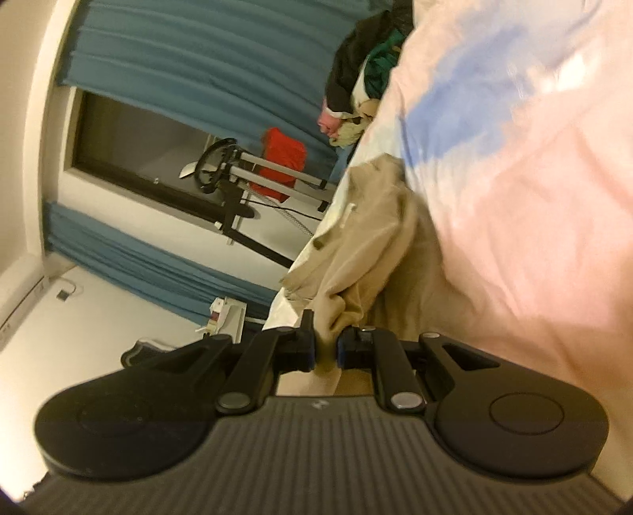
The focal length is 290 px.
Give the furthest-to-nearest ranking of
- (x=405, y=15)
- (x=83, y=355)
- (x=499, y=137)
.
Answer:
(x=83, y=355), (x=405, y=15), (x=499, y=137)

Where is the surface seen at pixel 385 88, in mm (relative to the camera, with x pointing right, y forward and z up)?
(253, 1026, 621)

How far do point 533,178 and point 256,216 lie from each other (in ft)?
5.742

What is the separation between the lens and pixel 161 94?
130.6cm

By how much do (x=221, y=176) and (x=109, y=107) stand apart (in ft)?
4.363

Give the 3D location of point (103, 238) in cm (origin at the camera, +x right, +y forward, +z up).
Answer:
(-159.4, 172.4, 5.5)

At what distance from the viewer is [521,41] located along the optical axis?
0.204 meters

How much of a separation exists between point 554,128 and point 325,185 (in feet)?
3.959

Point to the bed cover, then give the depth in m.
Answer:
(534,178), 0.182 m

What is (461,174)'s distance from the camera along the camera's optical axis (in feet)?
0.901

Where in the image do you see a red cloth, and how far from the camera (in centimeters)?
(285, 148), 122.6 centimeters

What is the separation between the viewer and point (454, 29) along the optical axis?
33.2 cm

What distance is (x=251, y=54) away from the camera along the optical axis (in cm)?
128.9

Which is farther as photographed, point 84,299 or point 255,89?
point 84,299

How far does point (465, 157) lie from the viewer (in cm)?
27.6

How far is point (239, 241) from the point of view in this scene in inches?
49.66

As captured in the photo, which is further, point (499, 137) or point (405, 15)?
point (405, 15)

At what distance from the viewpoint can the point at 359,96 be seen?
3.476ft

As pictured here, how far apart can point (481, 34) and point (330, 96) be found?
35.70 inches
